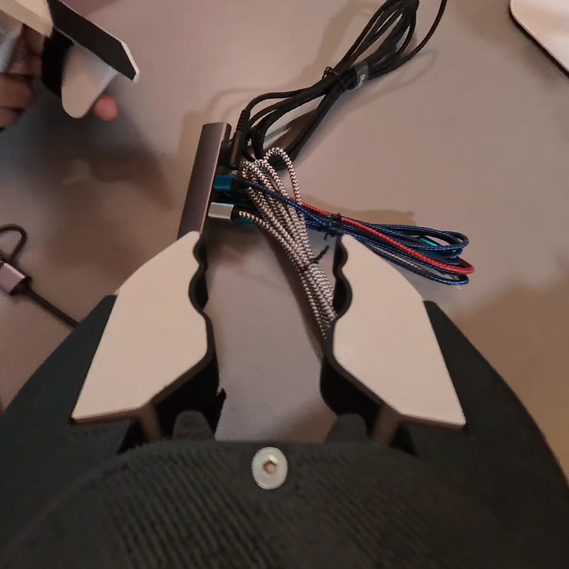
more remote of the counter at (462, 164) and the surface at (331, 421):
the counter at (462, 164)
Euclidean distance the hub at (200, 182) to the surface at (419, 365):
16.6cm
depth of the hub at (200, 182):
19.1cm
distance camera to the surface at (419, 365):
7.6cm
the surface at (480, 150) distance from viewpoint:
23.3cm
